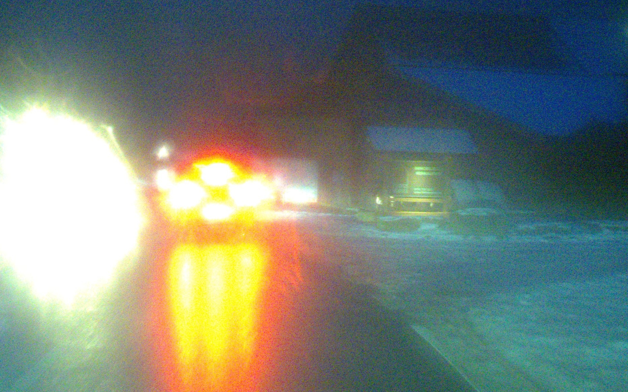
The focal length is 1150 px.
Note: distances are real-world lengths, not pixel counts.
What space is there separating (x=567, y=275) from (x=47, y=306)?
7682 mm

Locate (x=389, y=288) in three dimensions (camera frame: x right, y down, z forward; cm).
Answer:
(97, 119, 1489)

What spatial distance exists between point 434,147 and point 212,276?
28.0 feet

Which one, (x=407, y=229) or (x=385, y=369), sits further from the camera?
(x=407, y=229)

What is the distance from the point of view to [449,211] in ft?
106

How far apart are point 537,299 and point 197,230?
13.6 metres

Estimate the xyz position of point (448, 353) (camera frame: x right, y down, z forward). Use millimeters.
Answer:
(1136, 1316, 9727)

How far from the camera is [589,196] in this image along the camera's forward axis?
93.6 ft

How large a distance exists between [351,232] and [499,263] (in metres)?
8.07

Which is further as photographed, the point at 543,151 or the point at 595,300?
the point at 543,151

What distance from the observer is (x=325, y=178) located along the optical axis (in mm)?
55544

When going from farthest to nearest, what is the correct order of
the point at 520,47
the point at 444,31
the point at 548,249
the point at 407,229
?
1. the point at 444,31
2. the point at 407,229
3. the point at 548,249
4. the point at 520,47

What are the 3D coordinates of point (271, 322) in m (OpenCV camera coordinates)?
(-0.44, 1.30, 11.91)

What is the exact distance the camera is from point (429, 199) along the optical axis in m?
32.3

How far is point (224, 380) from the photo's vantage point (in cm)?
856

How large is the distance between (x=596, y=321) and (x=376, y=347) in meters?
2.30

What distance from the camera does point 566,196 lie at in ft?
104

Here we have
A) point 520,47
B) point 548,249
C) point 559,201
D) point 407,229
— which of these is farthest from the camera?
point 559,201

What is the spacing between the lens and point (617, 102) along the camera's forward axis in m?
8.15

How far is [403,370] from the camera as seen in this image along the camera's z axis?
29.8 ft

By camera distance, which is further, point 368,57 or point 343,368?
point 368,57

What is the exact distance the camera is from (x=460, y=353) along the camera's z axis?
31.7ft

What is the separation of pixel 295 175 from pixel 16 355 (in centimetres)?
4574
